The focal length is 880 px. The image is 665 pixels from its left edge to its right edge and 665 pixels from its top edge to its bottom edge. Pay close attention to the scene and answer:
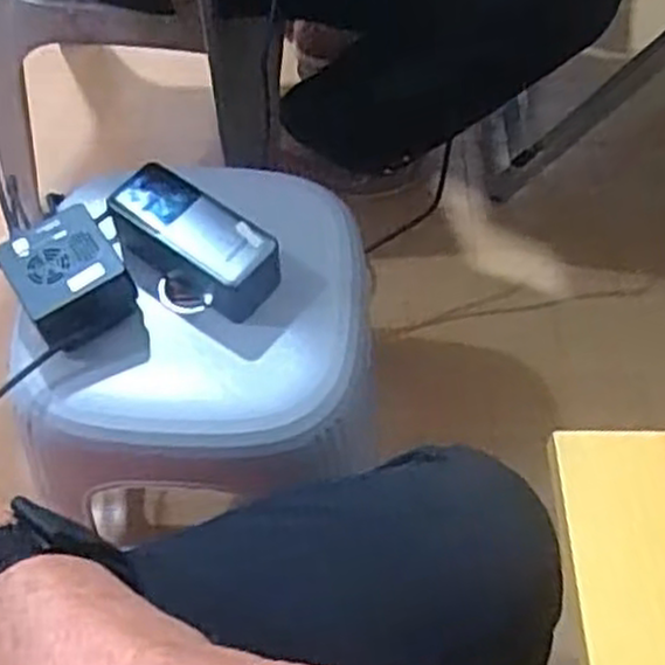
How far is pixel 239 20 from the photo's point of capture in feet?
2.674

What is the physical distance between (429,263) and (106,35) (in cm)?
44.4

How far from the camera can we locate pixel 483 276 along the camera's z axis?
40.09 inches

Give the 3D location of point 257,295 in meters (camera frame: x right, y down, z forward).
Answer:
(-0.055, -0.028, 0.642)

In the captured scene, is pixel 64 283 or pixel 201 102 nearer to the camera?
pixel 64 283

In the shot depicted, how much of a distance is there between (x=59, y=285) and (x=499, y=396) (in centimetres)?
50.4

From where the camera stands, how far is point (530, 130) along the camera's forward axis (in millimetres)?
1159

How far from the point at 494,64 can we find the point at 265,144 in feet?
0.958

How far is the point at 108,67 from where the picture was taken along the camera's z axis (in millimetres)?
1245

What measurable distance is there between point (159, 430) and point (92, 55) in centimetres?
81.7

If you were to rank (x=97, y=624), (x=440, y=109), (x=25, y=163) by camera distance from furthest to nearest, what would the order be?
(x=25, y=163) > (x=440, y=109) > (x=97, y=624)

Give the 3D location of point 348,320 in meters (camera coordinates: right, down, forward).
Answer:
(0.012, -0.009, 0.640)

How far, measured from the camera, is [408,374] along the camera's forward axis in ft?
3.059

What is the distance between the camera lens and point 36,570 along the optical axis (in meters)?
0.214

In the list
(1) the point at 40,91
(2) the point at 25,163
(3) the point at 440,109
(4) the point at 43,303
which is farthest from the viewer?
(1) the point at 40,91

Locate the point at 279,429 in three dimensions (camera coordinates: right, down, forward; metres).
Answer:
(-0.036, 0.067, 0.602)

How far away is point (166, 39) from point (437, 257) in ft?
1.356

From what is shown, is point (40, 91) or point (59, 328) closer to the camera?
point (59, 328)

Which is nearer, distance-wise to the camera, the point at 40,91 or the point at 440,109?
the point at 440,109

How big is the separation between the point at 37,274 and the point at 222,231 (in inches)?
5.16

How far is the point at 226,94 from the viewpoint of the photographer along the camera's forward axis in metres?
0.925

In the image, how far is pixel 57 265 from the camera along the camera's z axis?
59.5 cm

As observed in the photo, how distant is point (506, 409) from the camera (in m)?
0.919
